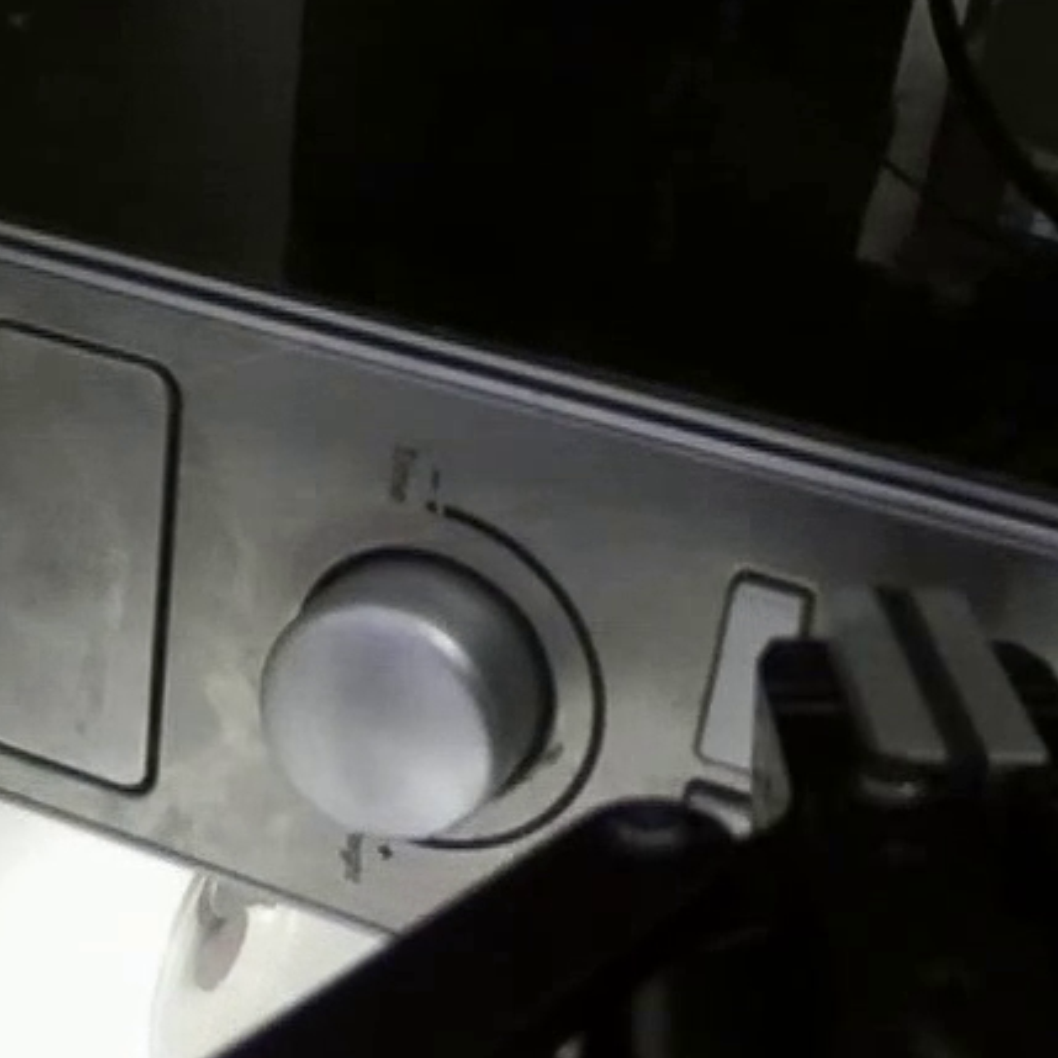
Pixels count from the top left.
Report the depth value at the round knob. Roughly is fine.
~20 cm.

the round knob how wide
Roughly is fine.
~3 cm.

